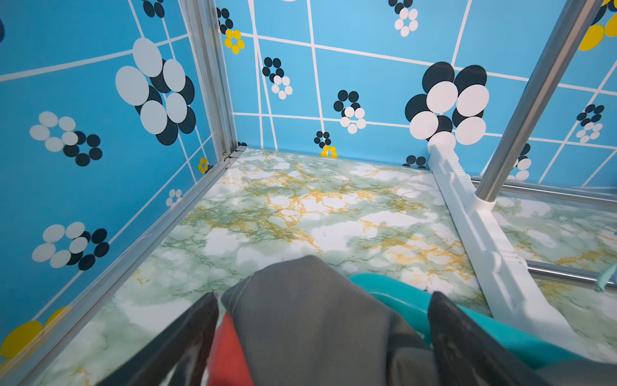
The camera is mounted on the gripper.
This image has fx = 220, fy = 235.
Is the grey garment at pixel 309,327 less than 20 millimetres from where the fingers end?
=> Yes.
